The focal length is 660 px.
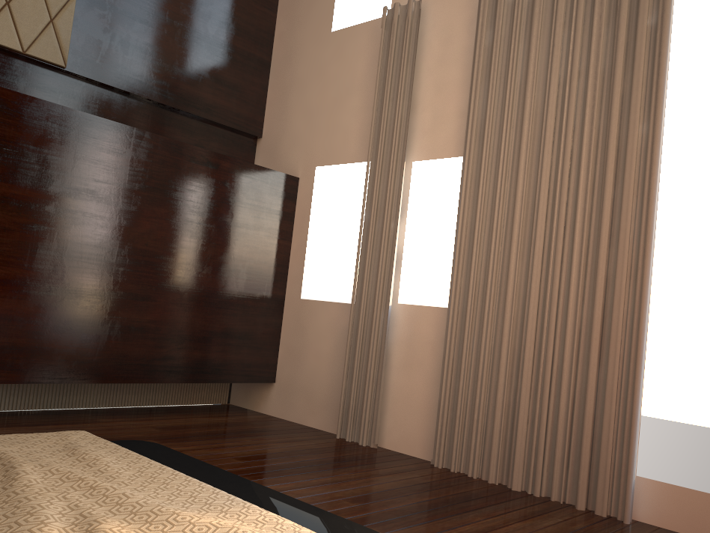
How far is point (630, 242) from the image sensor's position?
3719 millimetres

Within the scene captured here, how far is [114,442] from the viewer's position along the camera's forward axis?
8.72ft

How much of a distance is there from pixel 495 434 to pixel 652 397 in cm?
104

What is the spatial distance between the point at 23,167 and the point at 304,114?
2467 millimetres

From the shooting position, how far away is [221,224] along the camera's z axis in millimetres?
5213

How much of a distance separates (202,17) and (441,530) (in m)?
4.61

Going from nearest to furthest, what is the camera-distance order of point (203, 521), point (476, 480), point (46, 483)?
point (203, 521), point (46, 483), point (476, 480)

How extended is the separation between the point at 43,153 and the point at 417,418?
3.02m

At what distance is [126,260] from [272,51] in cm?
271

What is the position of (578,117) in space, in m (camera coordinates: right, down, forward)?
(1.36, -0.91, 4.03)

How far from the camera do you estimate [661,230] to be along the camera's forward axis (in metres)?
4.27

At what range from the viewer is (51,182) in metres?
4.26

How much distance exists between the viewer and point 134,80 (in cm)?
528

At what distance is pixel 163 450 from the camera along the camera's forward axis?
261 centimetres

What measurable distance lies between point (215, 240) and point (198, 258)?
0.67 ft

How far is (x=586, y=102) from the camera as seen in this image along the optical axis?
3962 mm

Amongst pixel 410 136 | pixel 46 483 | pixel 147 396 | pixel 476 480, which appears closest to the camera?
pixel 46 483

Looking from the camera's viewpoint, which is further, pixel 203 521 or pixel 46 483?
pixel 46 483

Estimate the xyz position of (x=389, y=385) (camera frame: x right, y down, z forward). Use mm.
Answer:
(251, 864, 4831)

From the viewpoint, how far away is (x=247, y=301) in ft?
17.8

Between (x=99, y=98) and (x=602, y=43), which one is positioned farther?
(x=99, y=98)

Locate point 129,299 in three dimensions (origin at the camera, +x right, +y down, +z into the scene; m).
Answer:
(-1.58, 0.23, 4.67)

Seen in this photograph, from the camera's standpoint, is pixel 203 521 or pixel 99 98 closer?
pixel 203 521
